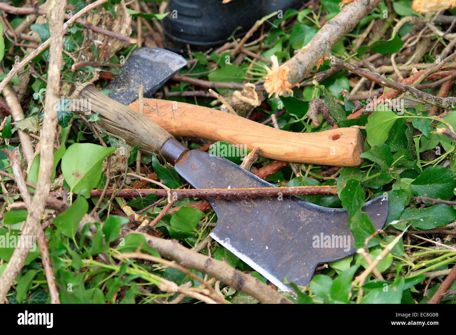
* **more remote of the green leaf at column 83, row 166 and the wooden axe handle at column 255, row 133:** the wooden axe handle
* **the green leaf at column 83, row 166 width estimate:** 5.5 centimetres
* **the green leaf at column 83, row 166 to the wooden axe handle at column 255, row 133 dist:** 20.0 centimetres
